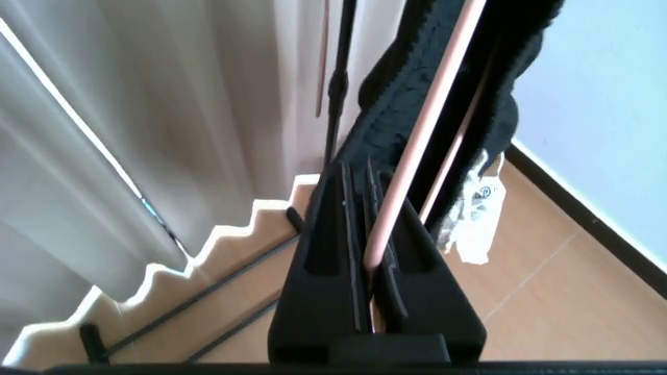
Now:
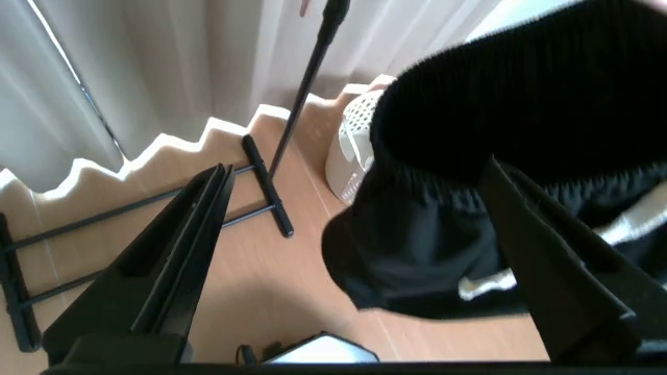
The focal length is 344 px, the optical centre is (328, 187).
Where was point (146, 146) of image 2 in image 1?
[205, 240]
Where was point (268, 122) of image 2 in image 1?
[305, 190]
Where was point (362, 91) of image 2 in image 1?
hidden
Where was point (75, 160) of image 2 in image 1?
[148, 266]
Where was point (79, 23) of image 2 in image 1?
[137, 152]
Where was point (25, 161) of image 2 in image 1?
[107, 274]
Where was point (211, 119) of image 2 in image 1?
[255, 201]
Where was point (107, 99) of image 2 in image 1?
[166, 206]
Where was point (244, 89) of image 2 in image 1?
[278, 168]
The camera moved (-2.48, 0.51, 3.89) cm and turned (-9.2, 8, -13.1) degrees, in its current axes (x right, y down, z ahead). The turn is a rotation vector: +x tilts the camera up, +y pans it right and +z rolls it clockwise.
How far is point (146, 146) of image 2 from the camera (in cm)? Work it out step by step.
Match in image 1: (205, 240)
Lens distortion: small
With the camera's turn undone = (205, 240) rotated by (9.2, -8, 13.1) degrees = (146, 150)
Parallax in y = 150 - 146 = 4 px, too small to triangulate
Estimated depth ≈ 114.5 cm
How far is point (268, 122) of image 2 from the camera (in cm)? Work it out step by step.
Match in image 1: (305, 190)
Lens distortion: small
With the camera's turn undone = (305, 190) rotated by (9.2, -8, 13.1) degrees = (262, 123)
Parallax in x = 262 - 268 = -6 px, too small to triangulate
Estimated depth ≈ 136.8 cm
